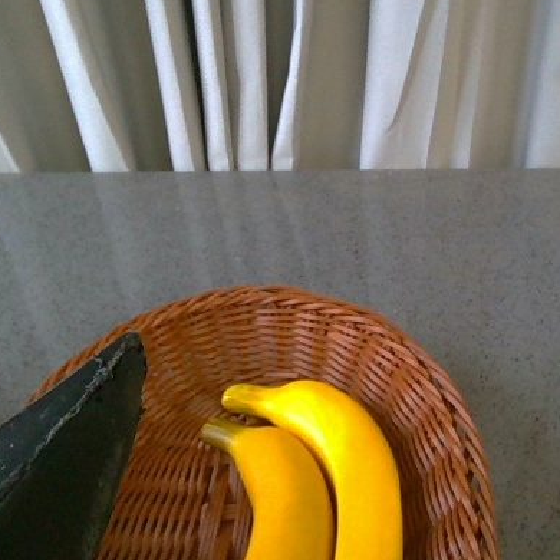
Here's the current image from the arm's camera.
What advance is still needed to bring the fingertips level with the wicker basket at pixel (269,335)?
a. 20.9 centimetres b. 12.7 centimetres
a

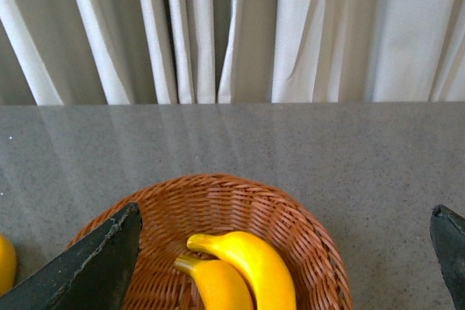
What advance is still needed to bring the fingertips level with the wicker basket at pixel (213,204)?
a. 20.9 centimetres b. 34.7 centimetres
a

